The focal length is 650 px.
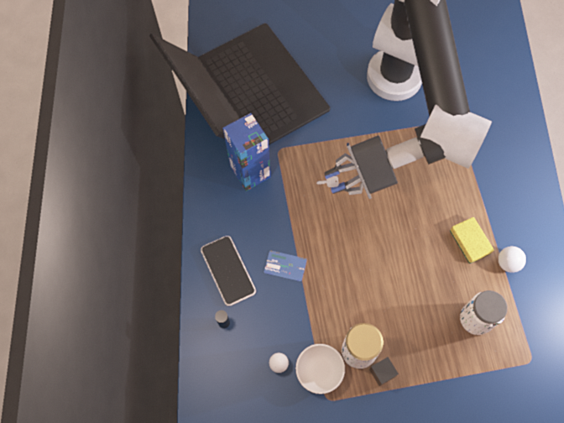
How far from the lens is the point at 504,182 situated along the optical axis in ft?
4.978

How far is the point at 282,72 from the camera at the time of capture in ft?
5.330

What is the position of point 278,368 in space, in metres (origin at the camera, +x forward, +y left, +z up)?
(1.328, 0.008, -0.320)

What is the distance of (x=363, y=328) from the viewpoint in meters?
1.281

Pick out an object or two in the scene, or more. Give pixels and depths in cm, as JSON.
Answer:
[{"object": "bowl", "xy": [320, 368], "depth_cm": 135.6}, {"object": "phone", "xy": [227, 270], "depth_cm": 143.6}, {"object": "ball", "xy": [279, 362], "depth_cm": 132.8}, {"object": "laptop", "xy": [248, 83], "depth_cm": 161.3}]

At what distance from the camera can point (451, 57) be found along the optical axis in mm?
1278

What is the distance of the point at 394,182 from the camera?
1.356 meters

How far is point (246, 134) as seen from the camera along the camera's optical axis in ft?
4.456

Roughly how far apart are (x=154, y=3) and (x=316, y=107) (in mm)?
1310

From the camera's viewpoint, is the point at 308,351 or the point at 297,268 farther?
the point at 297,268

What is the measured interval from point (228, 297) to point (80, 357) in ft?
1.336

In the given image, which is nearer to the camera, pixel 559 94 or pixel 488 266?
pixel 488 266

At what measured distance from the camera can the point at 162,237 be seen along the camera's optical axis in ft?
6.040

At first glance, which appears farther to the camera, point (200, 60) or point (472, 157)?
point (200, 60)

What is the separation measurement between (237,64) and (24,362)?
0.995m

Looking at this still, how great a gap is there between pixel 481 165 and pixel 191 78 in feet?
2.324

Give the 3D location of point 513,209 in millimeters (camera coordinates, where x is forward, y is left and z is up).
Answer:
(1491, -534, 5)

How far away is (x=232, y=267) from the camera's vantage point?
4.720 feet
